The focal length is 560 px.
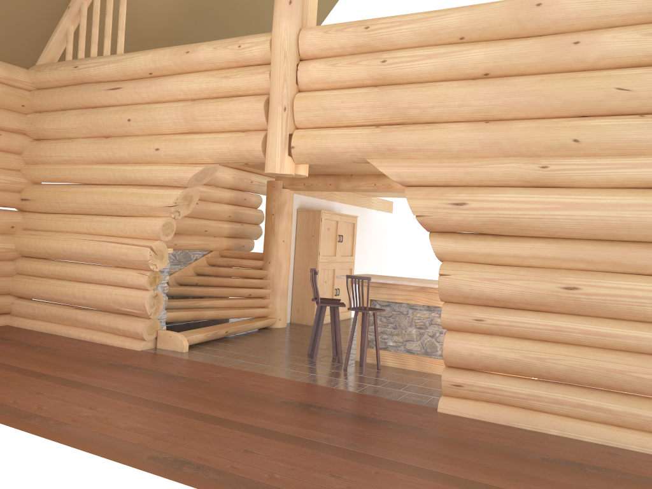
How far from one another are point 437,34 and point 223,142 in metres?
3.11

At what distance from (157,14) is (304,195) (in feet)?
14.8

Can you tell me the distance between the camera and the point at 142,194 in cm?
848

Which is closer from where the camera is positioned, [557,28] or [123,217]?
[557,28]

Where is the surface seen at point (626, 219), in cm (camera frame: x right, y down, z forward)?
(285, -24, 536)

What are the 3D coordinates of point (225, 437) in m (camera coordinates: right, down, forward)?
(-0.88, 1.69, 4.95)

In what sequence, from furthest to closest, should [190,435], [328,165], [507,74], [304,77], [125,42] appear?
[125,42] > [328,165] > [304,77] > [507,74] > [190,435]

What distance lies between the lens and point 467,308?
6136 mm

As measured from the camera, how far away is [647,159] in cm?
539

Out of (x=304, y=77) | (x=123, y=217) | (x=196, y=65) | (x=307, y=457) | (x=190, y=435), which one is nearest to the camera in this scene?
(x=307, y=457)

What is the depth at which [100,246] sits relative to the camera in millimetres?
8621

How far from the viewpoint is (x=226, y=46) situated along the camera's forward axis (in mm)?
7733

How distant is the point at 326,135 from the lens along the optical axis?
6957mm

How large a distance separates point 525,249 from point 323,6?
9.88 m

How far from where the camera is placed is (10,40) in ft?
30.0

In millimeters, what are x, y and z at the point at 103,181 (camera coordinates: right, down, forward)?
(-3502, -987, 8886)

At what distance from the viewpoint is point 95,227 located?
29.3ft

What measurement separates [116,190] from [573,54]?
6565 millimetres

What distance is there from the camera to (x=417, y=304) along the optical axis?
8.13 m

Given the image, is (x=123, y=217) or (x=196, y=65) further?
(x=123, y=217)

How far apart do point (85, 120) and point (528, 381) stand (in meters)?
7.47

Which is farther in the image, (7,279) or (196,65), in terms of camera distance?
(7,279)

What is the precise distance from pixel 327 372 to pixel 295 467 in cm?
323
